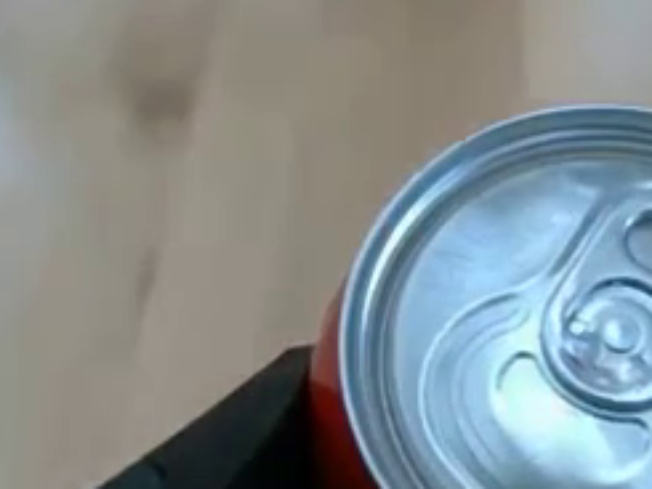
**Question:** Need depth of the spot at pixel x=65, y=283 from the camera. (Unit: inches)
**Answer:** 13.9 inches

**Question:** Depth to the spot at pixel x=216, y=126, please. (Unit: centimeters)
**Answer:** 38.2 centimeters

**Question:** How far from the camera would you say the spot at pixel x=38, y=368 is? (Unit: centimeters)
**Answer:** 33.2 centimeters

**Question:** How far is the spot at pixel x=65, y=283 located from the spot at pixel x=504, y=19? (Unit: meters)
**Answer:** 0.210 meters

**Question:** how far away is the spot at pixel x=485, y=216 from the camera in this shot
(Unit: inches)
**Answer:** 3.6 inches

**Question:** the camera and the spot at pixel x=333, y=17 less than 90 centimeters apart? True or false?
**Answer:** true

